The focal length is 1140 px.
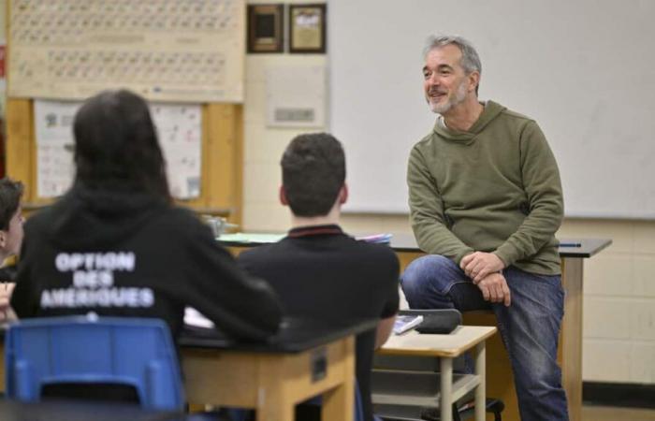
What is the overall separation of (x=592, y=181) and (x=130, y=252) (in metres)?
3.69

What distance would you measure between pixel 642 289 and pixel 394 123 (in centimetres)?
148

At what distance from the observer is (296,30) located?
5875 millimetres

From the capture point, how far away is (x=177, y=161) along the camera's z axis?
6023mm

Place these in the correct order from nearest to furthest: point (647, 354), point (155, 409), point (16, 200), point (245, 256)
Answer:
point (155, 409) → point (245, 256) → point (16, 200) → point (647, 354)

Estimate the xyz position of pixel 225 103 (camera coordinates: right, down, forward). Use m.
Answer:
(-0.53, -0.56, 5.95)

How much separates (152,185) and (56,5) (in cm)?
409

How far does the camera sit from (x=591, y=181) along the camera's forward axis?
554 centimetres

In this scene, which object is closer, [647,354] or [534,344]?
[534,344]

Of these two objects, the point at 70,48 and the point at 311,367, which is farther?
the point at 70,48

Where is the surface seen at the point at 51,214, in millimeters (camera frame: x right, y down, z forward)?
(-576, 9, 2373)

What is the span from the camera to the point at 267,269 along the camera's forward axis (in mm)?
2721

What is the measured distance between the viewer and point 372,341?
2.75 meters

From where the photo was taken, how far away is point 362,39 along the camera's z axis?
5.79 meters

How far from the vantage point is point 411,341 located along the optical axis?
3199 mm

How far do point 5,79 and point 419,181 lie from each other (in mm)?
2942

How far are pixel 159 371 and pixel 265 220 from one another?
3880 mm

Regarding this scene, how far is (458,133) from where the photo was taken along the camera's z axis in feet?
13.7

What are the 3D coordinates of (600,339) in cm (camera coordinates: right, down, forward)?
(136, 64, 567)

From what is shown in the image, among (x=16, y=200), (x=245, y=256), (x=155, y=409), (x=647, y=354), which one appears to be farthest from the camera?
(x=647, y=354)

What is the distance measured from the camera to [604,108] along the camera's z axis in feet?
18.1

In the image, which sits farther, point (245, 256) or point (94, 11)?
point (94, 11)

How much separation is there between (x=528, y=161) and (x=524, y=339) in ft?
2.07
